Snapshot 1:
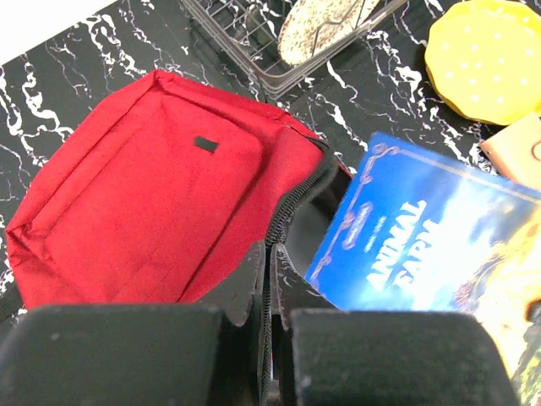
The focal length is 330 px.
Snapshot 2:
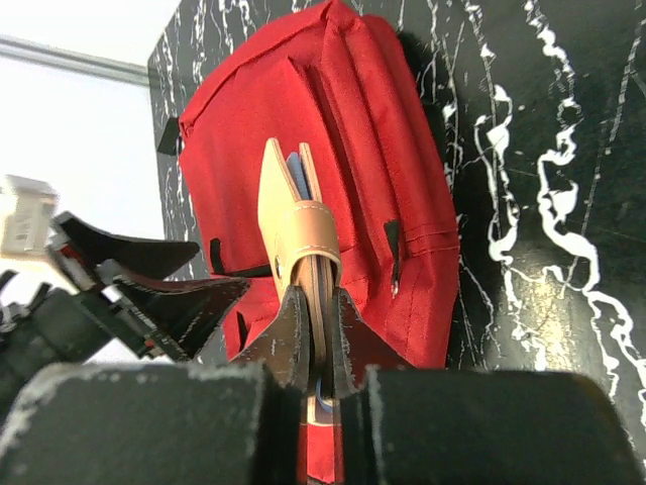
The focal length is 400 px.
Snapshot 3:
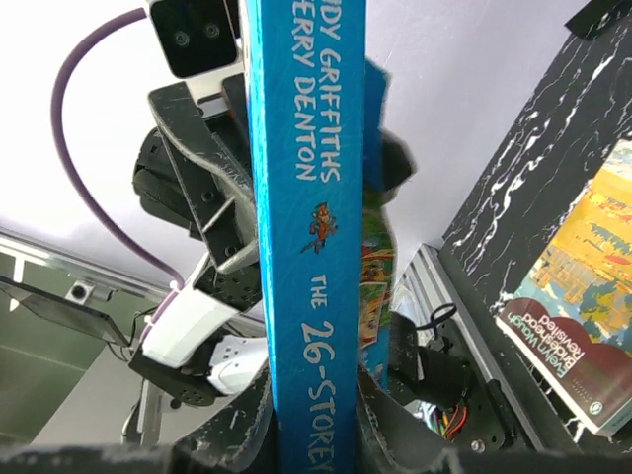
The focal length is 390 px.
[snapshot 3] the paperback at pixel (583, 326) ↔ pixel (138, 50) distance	66.5 centimeters
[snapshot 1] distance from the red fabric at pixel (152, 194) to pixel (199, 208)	6.2 centimeters
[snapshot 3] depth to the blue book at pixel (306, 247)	8.1 centimeters
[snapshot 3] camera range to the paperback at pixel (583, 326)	33.3 centimeters
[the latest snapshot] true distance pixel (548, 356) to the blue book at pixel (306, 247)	36.5 centimeters
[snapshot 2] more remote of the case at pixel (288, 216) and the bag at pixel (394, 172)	the bag
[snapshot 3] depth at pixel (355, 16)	6.9 centimeters
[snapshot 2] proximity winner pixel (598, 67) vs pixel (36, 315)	pixel (598, 67)
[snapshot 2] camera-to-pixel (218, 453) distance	3.4 centimeters
